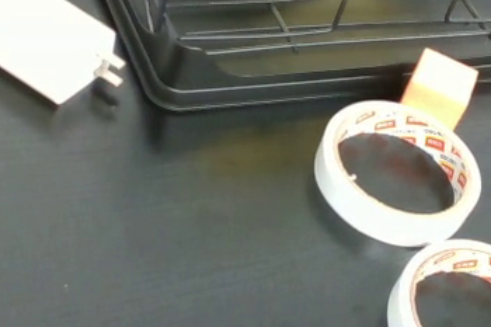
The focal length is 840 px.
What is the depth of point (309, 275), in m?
0.432
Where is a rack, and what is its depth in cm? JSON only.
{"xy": [293, 35], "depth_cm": 52.6}
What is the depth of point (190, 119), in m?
0.478
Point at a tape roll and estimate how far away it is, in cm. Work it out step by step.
Location: (382, 222)
Endpoints: (322, 138), (470, 212)
Size in the image = √((470 − 322)² + (212 − 138)²) = 165 px
Physical size ≈ 9.2 cm
Depth = focal length × physical size / size in the image = 840 × 9.2 / 165 = 46.8 cm
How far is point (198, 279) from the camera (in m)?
0.410
